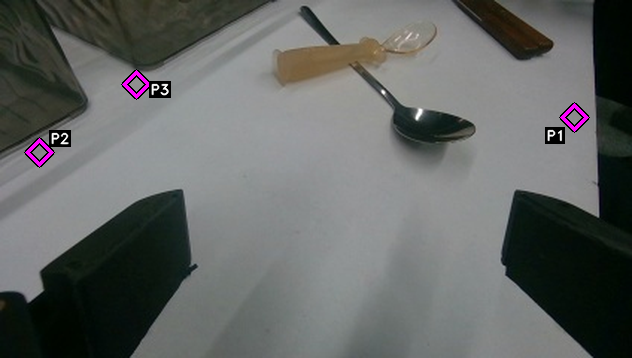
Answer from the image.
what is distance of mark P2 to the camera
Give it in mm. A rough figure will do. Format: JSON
{"estimate_mm": 154}
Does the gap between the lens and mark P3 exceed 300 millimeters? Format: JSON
{"estimate": false}
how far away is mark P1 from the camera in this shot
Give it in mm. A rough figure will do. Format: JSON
{"estimate_mm": 219}
